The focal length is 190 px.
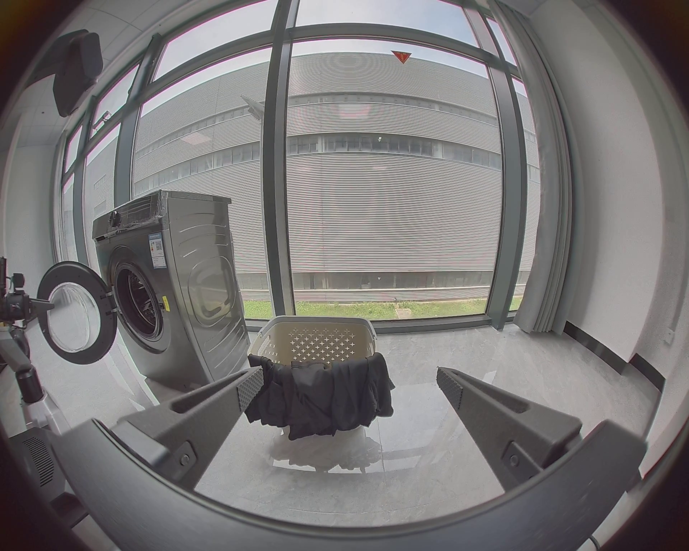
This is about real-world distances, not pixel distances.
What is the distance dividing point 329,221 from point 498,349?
1276 mm

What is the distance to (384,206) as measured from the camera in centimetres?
101.6

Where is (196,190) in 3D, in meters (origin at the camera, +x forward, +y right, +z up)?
(0.964, -0.976, 0.558)

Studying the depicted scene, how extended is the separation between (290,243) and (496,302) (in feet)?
4.776

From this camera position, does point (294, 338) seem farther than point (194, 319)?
Yes

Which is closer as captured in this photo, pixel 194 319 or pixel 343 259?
pixel 194 319

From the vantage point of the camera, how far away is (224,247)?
743 millimetres

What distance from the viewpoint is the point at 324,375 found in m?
0.441

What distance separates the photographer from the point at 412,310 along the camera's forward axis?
1.203 metres

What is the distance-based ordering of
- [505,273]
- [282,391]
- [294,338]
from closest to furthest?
[282,391] → [294,338] → [505,273]

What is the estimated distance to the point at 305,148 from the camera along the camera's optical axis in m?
0.918

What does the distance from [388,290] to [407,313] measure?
8.56 inches

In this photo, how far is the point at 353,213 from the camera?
1.029 metres

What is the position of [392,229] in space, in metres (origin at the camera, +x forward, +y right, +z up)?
(1.053, 0.278, 0.269)

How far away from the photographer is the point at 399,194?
996mm

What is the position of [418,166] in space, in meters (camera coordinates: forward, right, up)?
(0.946, 0.423, 0.626)

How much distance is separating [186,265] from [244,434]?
64.0 centimetres

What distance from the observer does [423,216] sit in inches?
40.54

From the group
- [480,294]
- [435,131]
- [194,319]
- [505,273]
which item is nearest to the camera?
[194,319]

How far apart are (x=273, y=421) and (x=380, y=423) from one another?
39.1cm

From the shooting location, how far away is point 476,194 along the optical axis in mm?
977

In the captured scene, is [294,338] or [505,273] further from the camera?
[505,273]

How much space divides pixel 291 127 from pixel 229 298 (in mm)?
990
